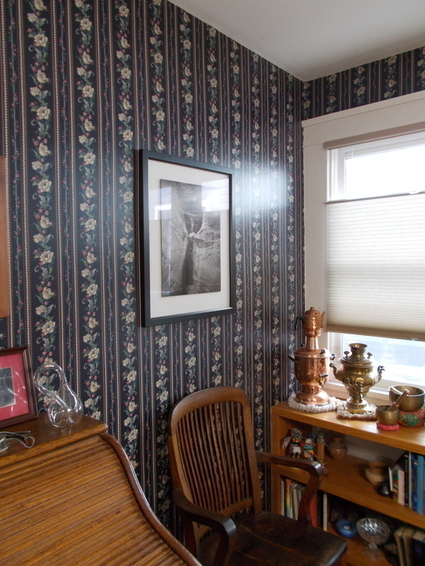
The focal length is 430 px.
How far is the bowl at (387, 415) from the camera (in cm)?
182.4
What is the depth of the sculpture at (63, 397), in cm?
113.2
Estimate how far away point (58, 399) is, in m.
1.09
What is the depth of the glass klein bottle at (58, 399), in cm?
113.2
